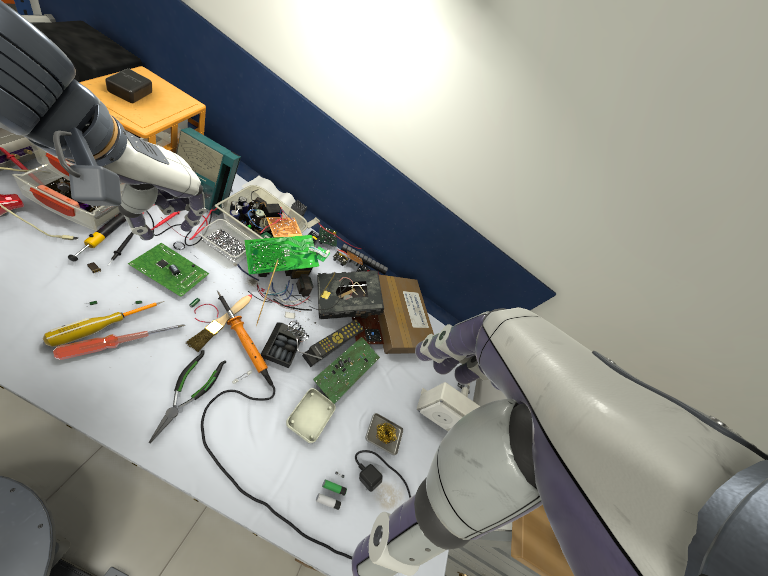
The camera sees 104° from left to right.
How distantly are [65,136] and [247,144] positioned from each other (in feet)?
2.467

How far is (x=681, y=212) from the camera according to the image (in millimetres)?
658

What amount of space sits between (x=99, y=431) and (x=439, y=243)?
32.81 inches

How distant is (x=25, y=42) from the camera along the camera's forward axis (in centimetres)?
20.8

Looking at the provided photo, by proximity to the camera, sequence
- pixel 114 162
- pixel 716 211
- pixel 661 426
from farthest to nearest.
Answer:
pixel 716 211
pixel 114 162
pixel 661 426

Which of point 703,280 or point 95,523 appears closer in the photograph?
point 703,280

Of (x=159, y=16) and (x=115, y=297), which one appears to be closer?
(x=115, y=297)

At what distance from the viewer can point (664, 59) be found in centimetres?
53.0

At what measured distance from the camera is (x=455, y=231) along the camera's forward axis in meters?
0.861

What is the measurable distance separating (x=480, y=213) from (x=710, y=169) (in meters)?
0.443

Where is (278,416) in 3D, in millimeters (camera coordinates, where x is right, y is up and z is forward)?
(-218, -266, 627)

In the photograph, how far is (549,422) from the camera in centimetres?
7.5

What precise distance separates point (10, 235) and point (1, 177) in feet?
0.502

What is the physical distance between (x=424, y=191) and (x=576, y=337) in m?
0.663

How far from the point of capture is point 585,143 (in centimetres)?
64.2

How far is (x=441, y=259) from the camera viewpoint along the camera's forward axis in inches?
36.87

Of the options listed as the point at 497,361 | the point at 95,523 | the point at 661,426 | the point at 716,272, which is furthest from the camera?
the point at 95,523

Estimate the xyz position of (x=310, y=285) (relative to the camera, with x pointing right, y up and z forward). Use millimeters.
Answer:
(-193, 7, 798)

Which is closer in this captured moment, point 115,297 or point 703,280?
point 115,297

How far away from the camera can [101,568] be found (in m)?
0.883

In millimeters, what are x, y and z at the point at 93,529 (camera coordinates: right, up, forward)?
(-876, -728, 914)

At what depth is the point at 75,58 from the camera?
2.469 feet

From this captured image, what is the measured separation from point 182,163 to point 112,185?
0.538 ft
